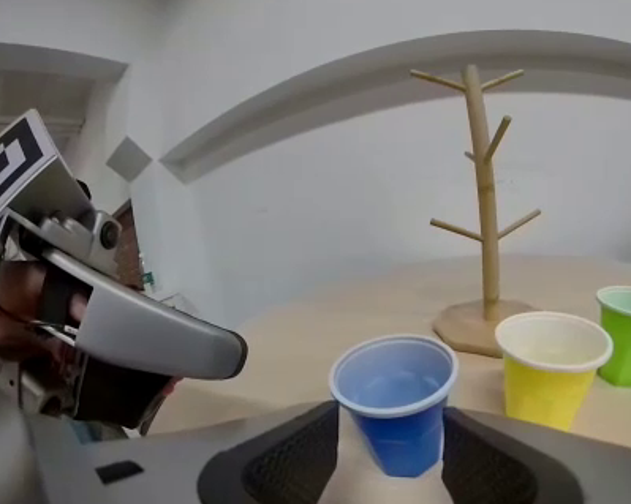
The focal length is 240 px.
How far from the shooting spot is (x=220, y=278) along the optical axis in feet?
4.618

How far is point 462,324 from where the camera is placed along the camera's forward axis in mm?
259

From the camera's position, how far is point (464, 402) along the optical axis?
14.6 cm

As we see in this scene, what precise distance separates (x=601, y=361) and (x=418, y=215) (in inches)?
31.81

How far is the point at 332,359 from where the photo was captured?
0.281 metres

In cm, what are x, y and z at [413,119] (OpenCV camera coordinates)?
(32.3, -49.4, 77.1)

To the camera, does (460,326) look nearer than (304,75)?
Yes

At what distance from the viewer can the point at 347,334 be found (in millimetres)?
345

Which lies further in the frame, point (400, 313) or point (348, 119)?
point (348, 119)

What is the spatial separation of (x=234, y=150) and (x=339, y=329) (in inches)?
44.88

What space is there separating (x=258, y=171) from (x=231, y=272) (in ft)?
1.811

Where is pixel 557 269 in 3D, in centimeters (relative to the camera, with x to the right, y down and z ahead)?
(55.9, 2.5, 37.5)

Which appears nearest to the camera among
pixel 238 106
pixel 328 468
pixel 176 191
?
pixel 328 468

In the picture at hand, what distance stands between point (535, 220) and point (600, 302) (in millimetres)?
724

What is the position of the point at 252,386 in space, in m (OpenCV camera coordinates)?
(-0.080, 0.151, 0.259)

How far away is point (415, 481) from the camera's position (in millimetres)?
95

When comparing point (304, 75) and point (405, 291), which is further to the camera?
point (304, 75)

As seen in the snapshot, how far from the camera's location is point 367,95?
2.767 feet

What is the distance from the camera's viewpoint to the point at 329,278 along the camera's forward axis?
1.041 meters

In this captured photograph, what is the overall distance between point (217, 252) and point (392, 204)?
39.31 inches

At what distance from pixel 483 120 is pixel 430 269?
0.500m

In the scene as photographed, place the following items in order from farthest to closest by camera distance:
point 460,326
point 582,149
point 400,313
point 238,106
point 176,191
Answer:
1. point 176,191
2. point 238,106
3. point 582,149
4. point 400,313
5. point 460,326

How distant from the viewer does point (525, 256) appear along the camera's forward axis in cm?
55.4
